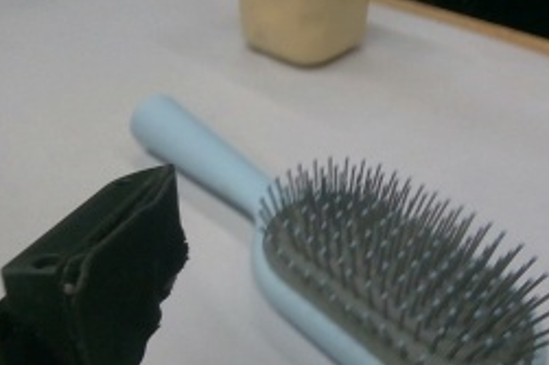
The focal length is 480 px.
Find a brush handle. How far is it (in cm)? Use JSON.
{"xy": [169, 130], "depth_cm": 24.4}
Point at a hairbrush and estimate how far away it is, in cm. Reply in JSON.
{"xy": [407, 298], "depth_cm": 15.5}
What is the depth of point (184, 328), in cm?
17.8
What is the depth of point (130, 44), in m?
0.39
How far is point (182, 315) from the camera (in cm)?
18.2
